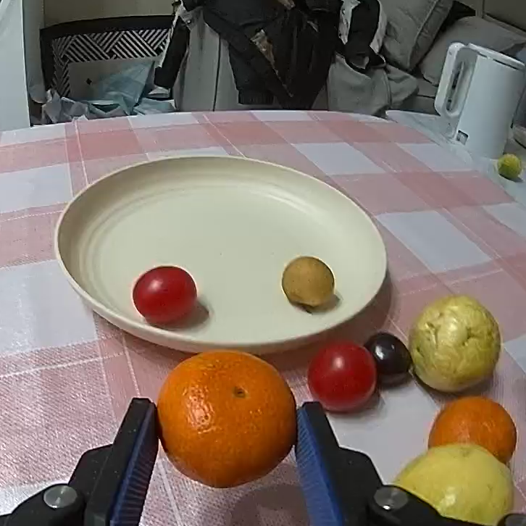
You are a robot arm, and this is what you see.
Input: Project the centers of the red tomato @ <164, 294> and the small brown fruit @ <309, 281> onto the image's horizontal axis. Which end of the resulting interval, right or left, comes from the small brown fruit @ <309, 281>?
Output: Right
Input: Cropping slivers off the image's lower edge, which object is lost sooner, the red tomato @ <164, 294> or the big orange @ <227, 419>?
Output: The big orange
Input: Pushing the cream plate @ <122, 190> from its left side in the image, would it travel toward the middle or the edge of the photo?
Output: The middle
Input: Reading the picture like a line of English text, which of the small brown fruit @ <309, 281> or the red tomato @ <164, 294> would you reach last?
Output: The small brown fruit
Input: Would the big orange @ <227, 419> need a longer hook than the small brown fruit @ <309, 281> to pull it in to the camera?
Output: No
